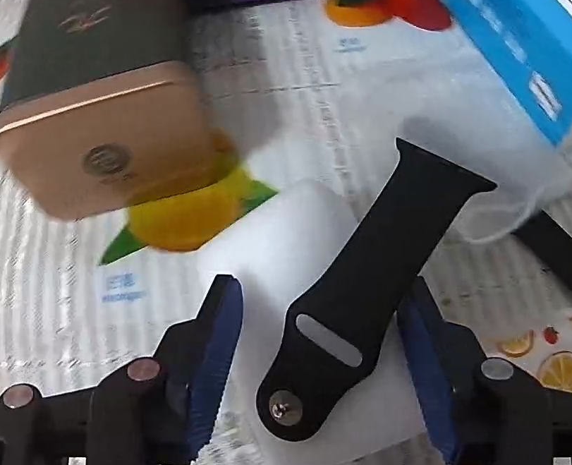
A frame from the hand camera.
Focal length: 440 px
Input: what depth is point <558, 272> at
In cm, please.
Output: 16cm
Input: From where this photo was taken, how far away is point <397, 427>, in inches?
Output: 4in
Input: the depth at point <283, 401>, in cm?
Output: 11cm
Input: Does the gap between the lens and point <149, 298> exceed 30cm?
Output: no
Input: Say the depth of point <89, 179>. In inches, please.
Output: 6in
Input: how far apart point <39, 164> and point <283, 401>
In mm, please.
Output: 116mm
